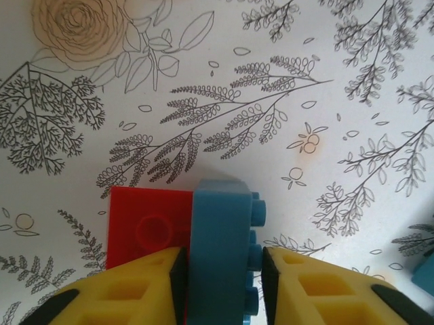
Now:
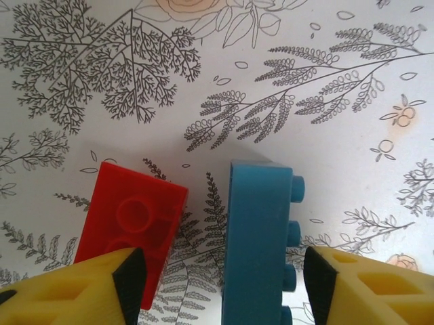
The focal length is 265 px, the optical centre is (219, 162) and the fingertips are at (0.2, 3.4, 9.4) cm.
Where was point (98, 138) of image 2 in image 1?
[8, 194]
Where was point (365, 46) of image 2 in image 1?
[264, 79]
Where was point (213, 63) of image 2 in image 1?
[117, 109]
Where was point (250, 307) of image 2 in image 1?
out of view
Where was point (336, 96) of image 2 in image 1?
[242, 130]
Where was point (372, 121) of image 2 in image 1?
[280, 151]
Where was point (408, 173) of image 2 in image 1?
[320, 197]
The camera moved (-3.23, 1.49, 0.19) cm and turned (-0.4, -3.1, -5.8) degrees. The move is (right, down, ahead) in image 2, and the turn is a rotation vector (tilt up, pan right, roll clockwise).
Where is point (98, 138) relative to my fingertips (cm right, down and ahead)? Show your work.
Match in image 1: (8, 194)
Lens distortion: small
With the camera's turn undone = (8, 194) rotated by (0.4, 3.1, 5.8) degrees = (29, 171)
Shift in x = 29 − 98 = -69 px
Pixels from centre = 29 − 219 = -190 px
Depth = (focal length × move right − pixels from centre × move ahead) / shift = (265 × (-3.23) − (-190) × 0.19) / (-69) = (-855.95 − (-36.1)) / (-69) = -819.85 / (-69) = 11.9 cm
Right of the camera = (x − centre x) × depth / focal length = (98 − 219) × 11.9 / 265 = -5.4 cm
Down from the camera = (y − centre y) × depth / focal length = (138 − 162) × 11.9 / 265 = -1.1 cm
Offset = (right, down, depth) − fingertips = (-5.4, -1.1, 11.9) − (0.2, 3.4, 9.4) = (-5.6, -4.5, 2.5) cm
Between the fingers? no
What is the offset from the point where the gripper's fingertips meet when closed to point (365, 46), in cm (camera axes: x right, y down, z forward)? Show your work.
Match in image 1: (264, 79)
Lens distortion: small
With the camera's turn undone = (264, 79) rotated by (0.4, 3.1, 5.8) degrees = (287, 82)
Shift in x = 287 − 365 = -78 px
Pixels from centre = 287 − 219 = 68 px
Depth = (focal length × move right − pixels from centre × move ahead) / shift = (265 × (-3.23) − 68 × 0.19) / (-78) = (-855.95 − 12.92) / (-78) = -868.87 / (-78) = 11.1 cm
Right of the camera ≈ 6.2 cm
Down from the camera ≈ -5.0 cm
Offset = (right, down, depth) − fingertips = (6.2, -5.0, 11.1) − (0.2, 3.4, 9.4) = (6.0, -8.4, 1.7) cm
Between the fingers? no
